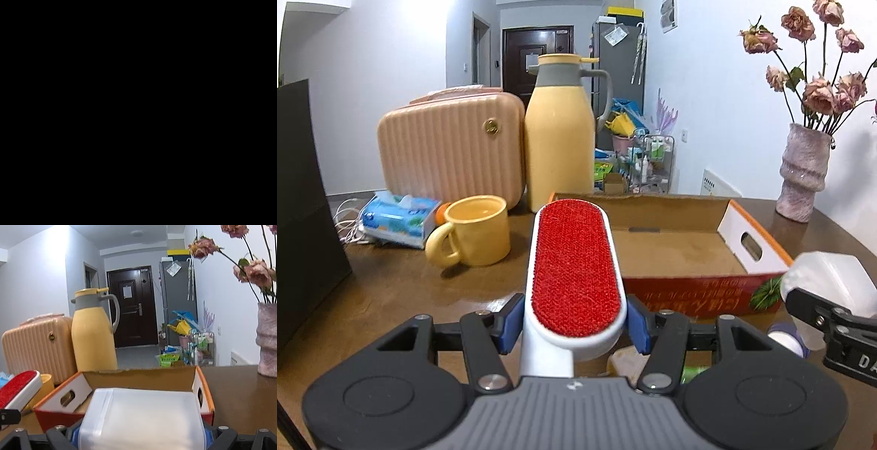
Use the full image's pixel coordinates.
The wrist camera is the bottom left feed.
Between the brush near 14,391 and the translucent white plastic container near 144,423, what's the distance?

~193 millimeters

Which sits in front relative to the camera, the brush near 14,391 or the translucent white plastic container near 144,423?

The translucent white plastic container

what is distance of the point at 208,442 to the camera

~90 millimeters

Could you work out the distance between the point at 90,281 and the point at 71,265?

~1215 millimeters

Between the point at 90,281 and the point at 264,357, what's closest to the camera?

The point at 264,357

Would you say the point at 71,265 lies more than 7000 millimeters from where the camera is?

No

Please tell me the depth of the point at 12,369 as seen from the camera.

~594 millimeters

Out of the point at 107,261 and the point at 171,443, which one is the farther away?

The point at 107,261

